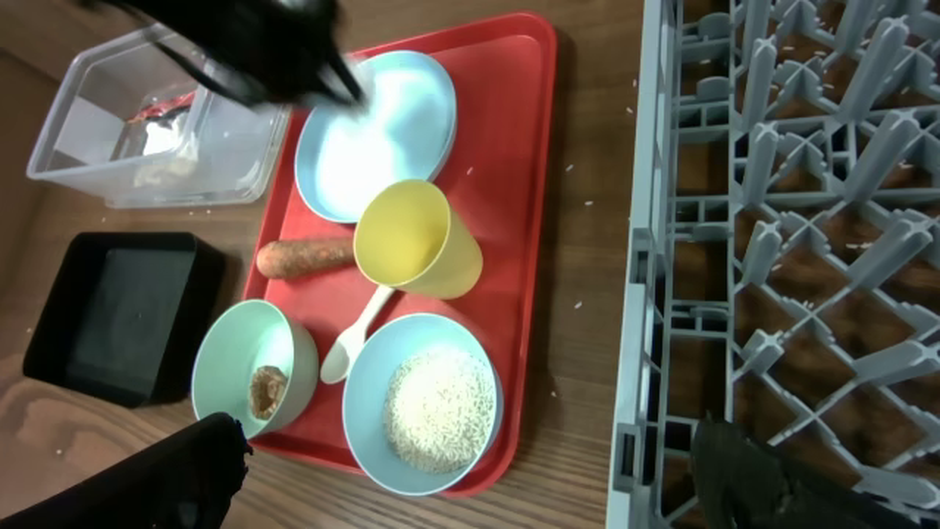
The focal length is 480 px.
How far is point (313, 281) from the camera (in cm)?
45.5
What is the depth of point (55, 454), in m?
0.555
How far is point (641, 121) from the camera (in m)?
0.255
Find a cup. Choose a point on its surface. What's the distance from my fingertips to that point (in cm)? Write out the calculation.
Where the fingertips would meet: at (463, 438), depth ≈ 9.5 cm
Cup: at (416, 249), depth ≈ 37.1 cm
Ahead = object depth - fingertip depth = 37.1 - 9.5 = 27.6 cm
Right of the fingertips ≈ -3.7 cm
Down from the fingertips ≈ -4.6 cm
Straight-line distance = sqrt(ahead^2 + right^2 + down^2) = sqrt(27.6^2 + (-3.7)^2 + (-4.6)^2) = 28.2 cm
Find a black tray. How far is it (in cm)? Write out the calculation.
Position in the image: (122, 325)
Opposite edges: (100, 396), (150, 232)
Size in pixels = sqrt((150 - 100)^2 + (396 - 232)^2) = 171 px
Physical size ≈ 19.8 cm
Depth = focal length * physical size / size in pixels = 480 * 19.8 / 171 = 55.6 cm
